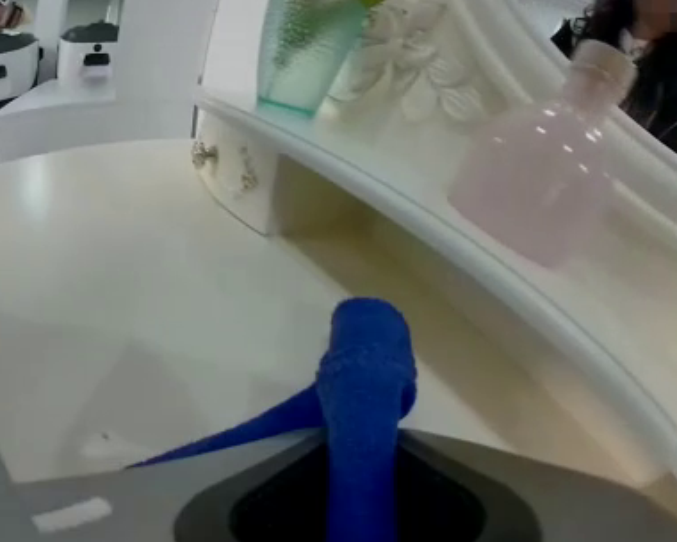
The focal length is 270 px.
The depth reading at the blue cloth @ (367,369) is 90 mm.
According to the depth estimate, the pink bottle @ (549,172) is 95 mm from the camera.
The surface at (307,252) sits 223 mm from the camera.
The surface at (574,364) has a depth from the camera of 73 mm.
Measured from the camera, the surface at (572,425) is 140 mm away.
